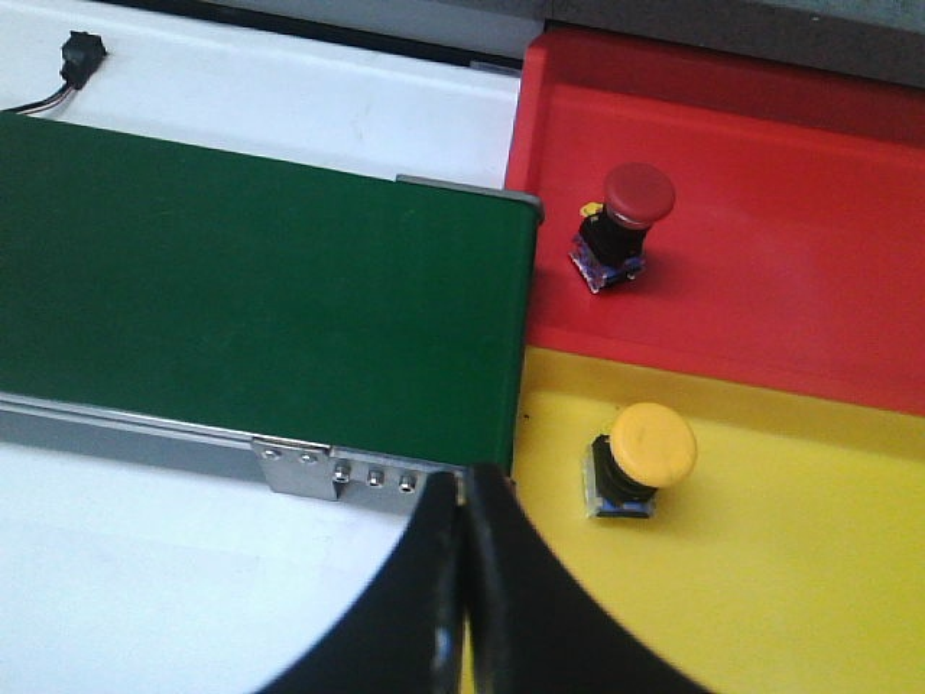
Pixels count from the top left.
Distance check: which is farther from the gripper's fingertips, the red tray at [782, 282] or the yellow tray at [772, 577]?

the red tray

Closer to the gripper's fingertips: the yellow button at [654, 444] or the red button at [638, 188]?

the yellow button

